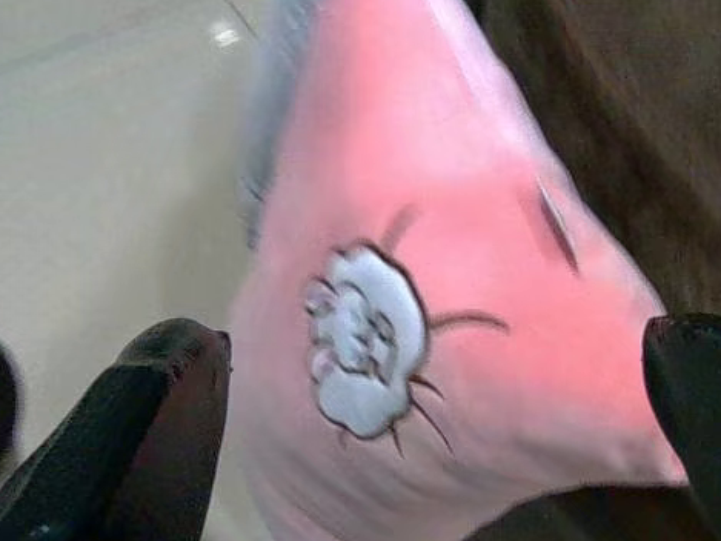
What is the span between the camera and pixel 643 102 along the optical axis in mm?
186

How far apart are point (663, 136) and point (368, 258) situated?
10.5 cm

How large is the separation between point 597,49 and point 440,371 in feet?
0.384

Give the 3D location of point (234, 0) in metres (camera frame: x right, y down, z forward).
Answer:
(-0.160, -0.344, 0.820)

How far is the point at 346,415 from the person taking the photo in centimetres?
26.0

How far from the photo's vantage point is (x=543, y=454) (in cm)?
18.5

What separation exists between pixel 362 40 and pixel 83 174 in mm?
528

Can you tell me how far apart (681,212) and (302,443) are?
0.206 m

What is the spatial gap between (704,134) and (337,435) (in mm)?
187

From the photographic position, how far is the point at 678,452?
3.66 inches

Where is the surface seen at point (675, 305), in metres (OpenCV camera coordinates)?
(0.102, 0.011, 0.197)

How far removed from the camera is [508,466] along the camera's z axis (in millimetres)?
200

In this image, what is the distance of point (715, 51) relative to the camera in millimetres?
164

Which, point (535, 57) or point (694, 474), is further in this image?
point (535, 57)

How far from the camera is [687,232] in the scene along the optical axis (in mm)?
182

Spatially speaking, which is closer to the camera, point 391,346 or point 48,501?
point 48,501

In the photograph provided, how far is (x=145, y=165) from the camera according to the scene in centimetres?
68.0

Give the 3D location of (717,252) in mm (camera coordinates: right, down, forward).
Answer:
(101, -5, 171)

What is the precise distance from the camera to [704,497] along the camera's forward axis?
85 mm

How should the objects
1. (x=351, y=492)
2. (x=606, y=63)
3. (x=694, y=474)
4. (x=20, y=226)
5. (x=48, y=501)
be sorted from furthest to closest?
(x=20, y=226) → (x=351, y=492) → (x=606, y=63) → (x=694, y=474) → (x=48, y=501)

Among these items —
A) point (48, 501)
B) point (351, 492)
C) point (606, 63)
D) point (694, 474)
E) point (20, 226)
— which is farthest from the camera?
point (20, 226)

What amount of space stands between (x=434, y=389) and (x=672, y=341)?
123 mm

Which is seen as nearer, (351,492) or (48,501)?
(48,501)
